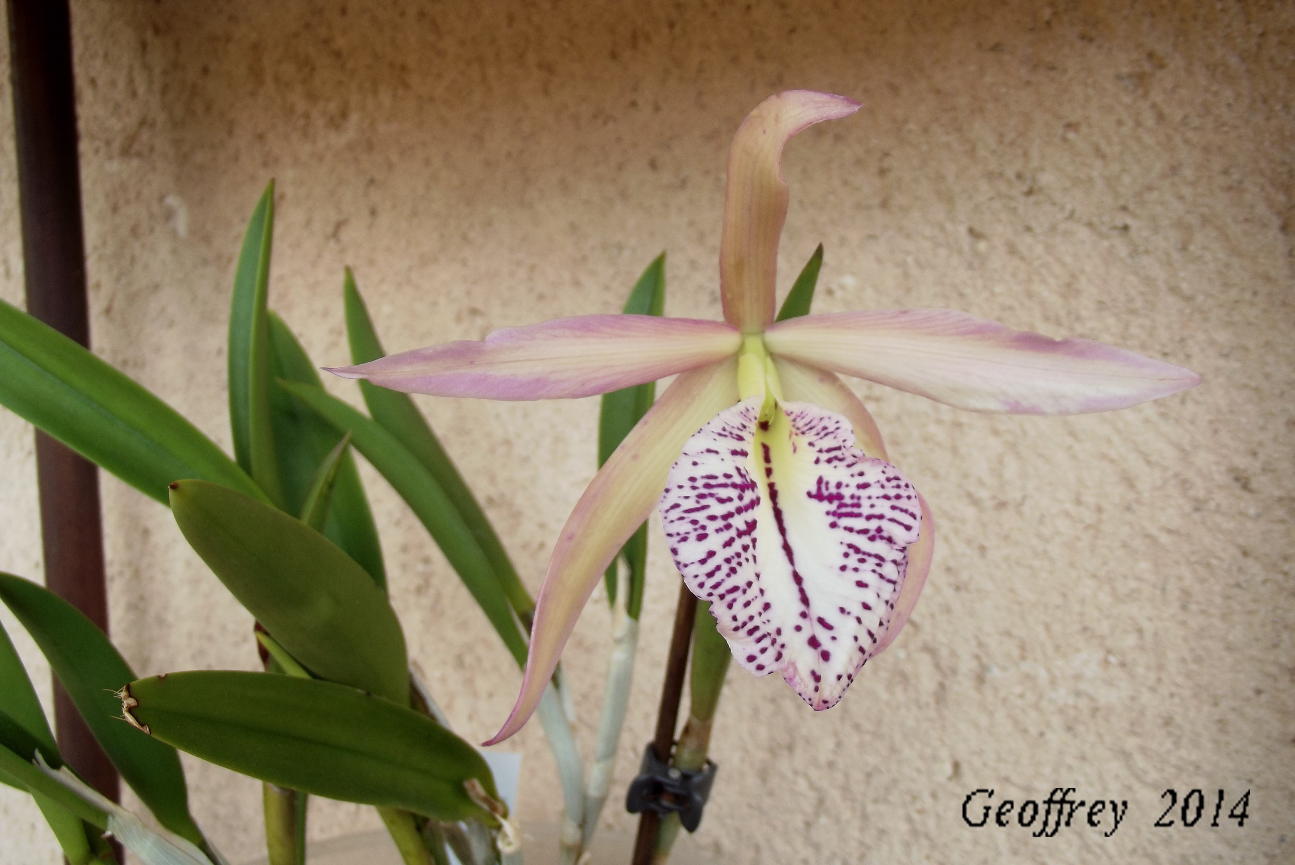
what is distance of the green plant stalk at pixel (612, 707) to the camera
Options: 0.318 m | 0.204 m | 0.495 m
0.204 m
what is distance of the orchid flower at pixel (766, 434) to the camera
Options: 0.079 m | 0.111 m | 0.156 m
0.156 m
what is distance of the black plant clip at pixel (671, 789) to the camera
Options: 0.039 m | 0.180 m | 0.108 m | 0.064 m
0.180 m
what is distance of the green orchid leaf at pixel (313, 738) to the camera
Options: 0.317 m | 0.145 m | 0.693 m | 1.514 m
0.145 m
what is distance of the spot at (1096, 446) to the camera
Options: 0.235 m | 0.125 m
0.235 m
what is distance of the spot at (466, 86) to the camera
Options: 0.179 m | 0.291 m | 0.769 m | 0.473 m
0.291 m
